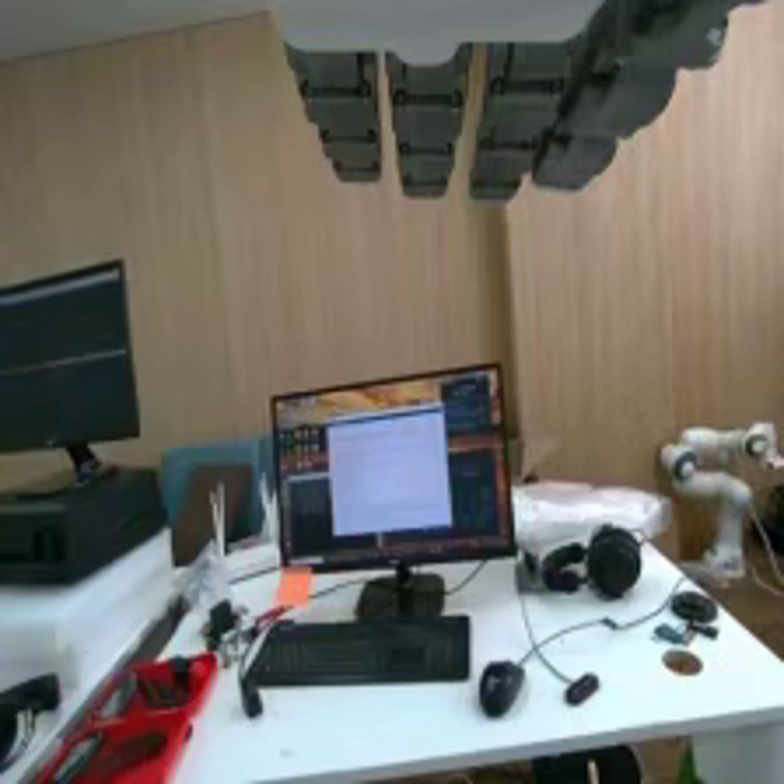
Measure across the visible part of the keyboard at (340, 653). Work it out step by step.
Real span ≈ 43.6 cm
Opposite edges: (256, 655), (470, 650)
Apparent span = √((470 - 256)² + (655 - 650)²) = 214 px
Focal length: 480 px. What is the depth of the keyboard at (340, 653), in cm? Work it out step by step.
Depth = focal length × real span / apparent span = 480 × 43.6 / 214 = 97.8 cm
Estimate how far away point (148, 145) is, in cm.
272.0
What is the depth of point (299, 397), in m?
1.127
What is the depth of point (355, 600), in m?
1.137
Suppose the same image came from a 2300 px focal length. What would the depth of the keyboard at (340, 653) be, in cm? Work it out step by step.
Depth = focal length × real span / apparent span = 2300 × 43.6 / 214 = 468.6 cm
